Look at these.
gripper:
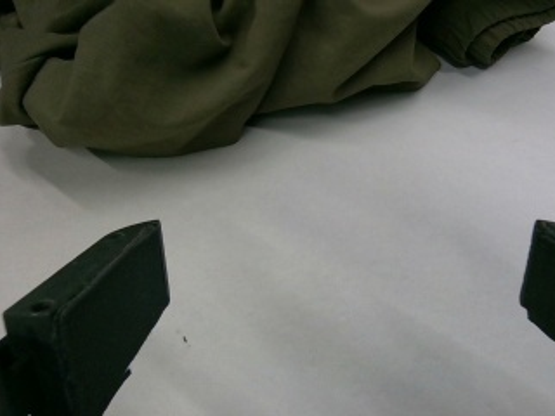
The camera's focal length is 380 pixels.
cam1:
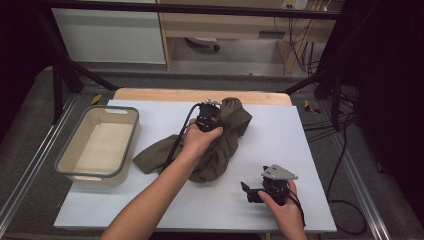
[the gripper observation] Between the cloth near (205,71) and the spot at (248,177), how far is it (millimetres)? approximately 48 mm
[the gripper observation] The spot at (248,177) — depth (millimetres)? approximately 172 mm
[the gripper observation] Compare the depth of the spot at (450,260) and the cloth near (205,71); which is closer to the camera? the spot at (450,260)
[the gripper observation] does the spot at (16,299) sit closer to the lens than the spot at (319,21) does yes
